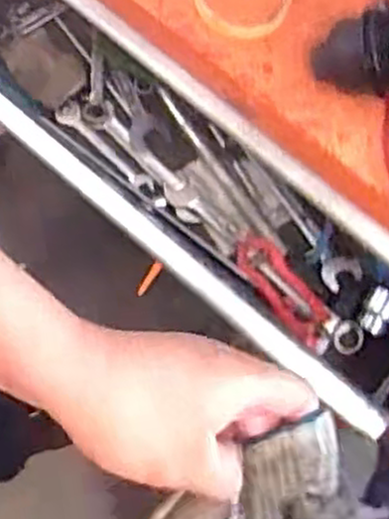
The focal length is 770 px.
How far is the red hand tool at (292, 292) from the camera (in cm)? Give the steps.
Opposite edges: (242, 239), (328, 342)
Real span across the line of sight ≈ 14.2 cm
Span in the image = √((328 - 242)² + (342 - 239)²) = 134 px
Depth = focal length · real span / span in the image = 770 · 14.2 / 134 = 81.6 cm
